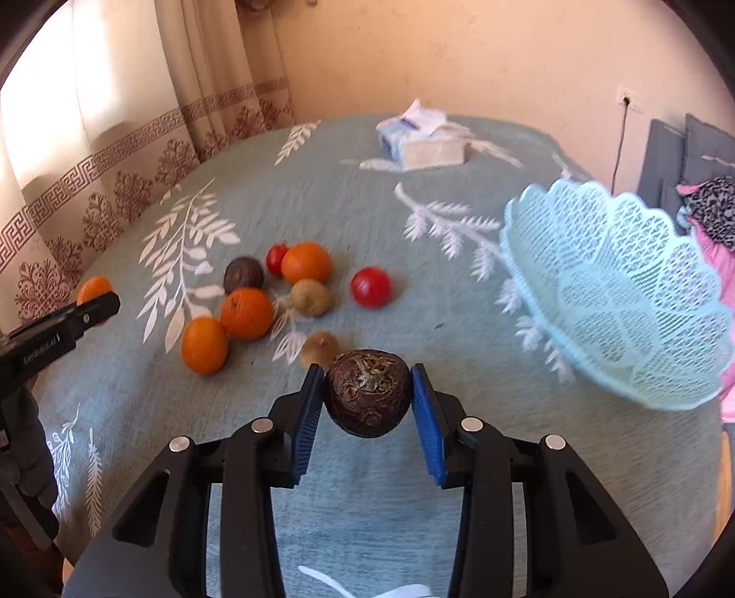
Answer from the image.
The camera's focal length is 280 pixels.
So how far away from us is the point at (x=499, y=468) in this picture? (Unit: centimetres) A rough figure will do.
6 centimeters.
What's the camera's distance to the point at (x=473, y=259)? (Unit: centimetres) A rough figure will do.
22 centimeters.
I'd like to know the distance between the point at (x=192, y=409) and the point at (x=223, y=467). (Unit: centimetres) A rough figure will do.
13 centimeters.
